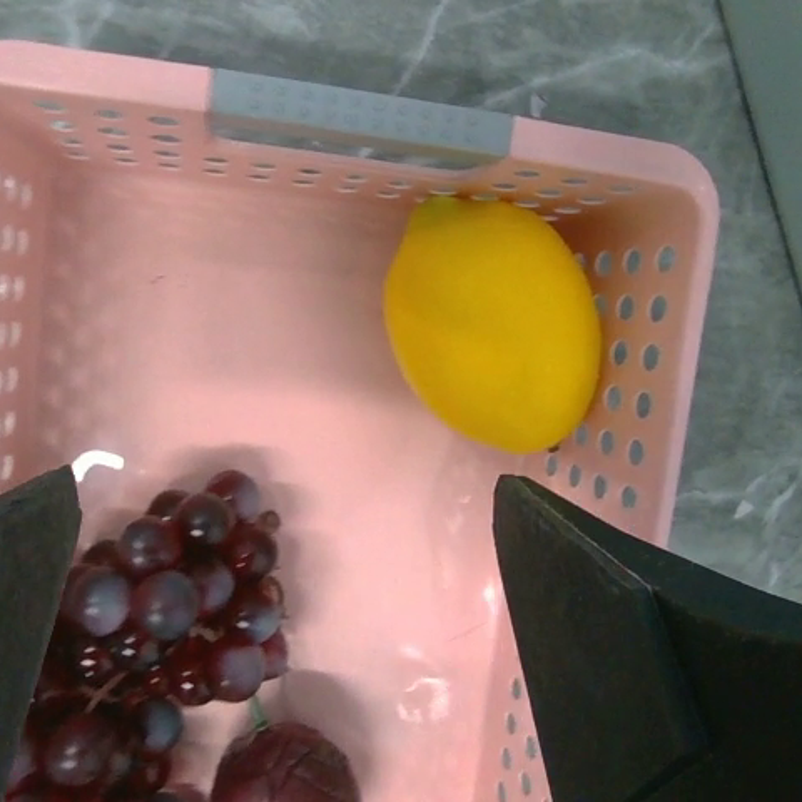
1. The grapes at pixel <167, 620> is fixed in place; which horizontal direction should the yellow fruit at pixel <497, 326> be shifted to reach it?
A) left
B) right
A
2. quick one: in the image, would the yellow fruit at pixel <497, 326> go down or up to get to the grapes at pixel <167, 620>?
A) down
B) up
A
